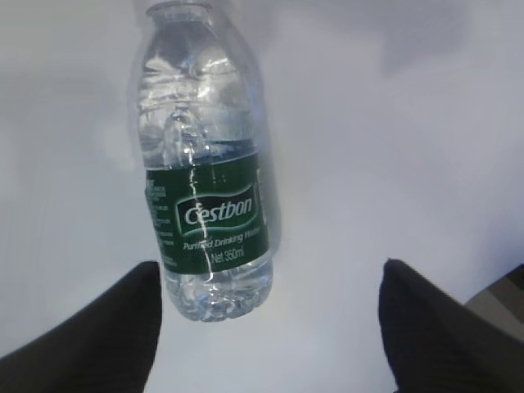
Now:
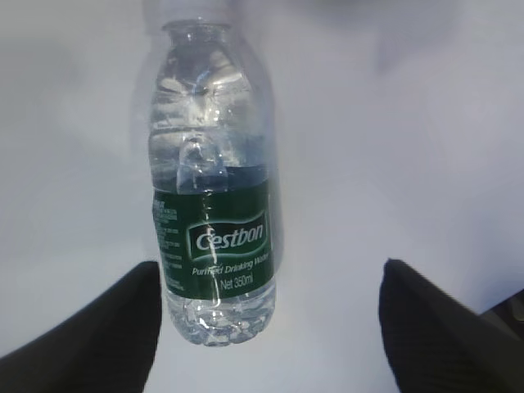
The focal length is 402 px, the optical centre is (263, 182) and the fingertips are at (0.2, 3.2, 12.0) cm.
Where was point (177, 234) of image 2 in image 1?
[167, 211]
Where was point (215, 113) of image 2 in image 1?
[199, 90]
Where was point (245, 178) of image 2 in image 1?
[231, 151]
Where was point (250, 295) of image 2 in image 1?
[242, 269]
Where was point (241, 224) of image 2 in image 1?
[228, 197]
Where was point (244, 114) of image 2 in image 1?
[229, 90]
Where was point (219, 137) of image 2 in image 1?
[204, 113]
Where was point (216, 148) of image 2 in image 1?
[201, 123]
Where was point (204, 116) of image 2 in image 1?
[188, 93]
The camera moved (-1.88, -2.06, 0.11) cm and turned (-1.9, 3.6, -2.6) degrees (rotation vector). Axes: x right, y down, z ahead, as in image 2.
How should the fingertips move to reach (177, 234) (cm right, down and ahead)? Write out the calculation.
Match in image 1: (167, 211)
Lens distortion: small
With the camera's turn undone = (167, 211) rotated by (1.9, -3.6, 2.6) degrees = (139, 193)
Parallax in y = 193 − 234 = -41 px
Pixels from centre = 193 − 182 = 11 px
Depth = (focal length × move down − pixels from centre × move ahead) / parallax = (402 × (-2.06) − 11 × 0.11) / (-41) = (-828.12 − 1.21) / (-41) = -829.33 / (-41) = 20.2 cm
Right of the camera = (x − centre x) × depth / focal length = (177 − 263) × 20.2 / 402 = -4.3 cm
Down from the camera = (y − centre y) × depth / focal length = (234 − 182) × 20.2 / 402 = 2.6 cm
Offset = (right, down, depth) − fingertips = (-4.3, 2.6, 20.2) − (0.2, 3.2, 12.0) = (-4.5, -0.6, 8.2) cm
Between the fingers? no
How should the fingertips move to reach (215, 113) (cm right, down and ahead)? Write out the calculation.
Match in image 1: (199, 90)
Lens distortion: small
With the camera's turn undone = (199, 90) rotated by (1.9, -3.6, 2.6) degrees = (177, 71)
Parallax in y = 71 − 113 = -42 px
Pixels from centre = 71 − 182 = -111 px
Depth = (focal length × move down − pixels from centre × move ahead) / parallax = (402 × (-2.06) − (-111) × 0.11) / (-42) = (-828.12 − (-12.21)) / (-42) = -815.91 / (-42) = 19.4 cm
Right of the camera = (x − centre x) × depth / focal length = (215 − 263) × 19.4 / 402 = -2.3 cm
Down from the camera = (y − centre y) × depth / focal length = (113 − 182) × 19.4 / 402 = -3.3 cm
Offset = (right, down, depth) − fingertips = (-2.3, -3.3, 19.4) − (0.2, 3.2, 12.0) = (-2.5, -6.5, 7.4) cm
Between the fingers? no
